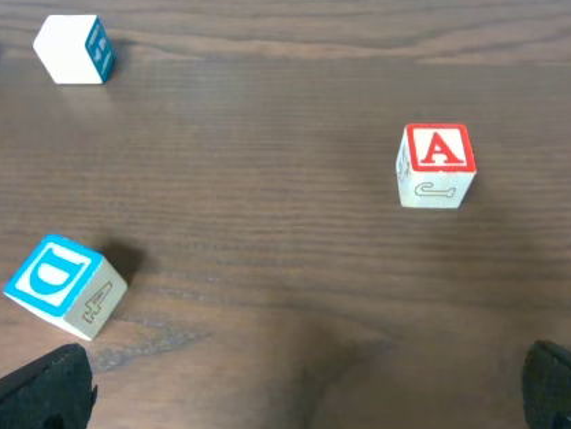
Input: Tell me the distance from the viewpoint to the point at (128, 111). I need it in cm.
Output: 26.8 cm
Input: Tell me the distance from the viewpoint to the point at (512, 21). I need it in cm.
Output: 29.8 cm
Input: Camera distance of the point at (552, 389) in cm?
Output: 8.2 cm
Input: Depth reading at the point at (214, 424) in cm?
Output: 17.5 cm
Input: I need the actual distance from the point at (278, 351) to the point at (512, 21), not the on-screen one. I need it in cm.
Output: 27.1 cm
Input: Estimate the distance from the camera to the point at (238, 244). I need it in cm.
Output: 21.7 cm
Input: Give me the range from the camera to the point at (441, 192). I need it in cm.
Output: 21.1 cm
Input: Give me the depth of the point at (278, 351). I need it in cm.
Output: 18.9 cm
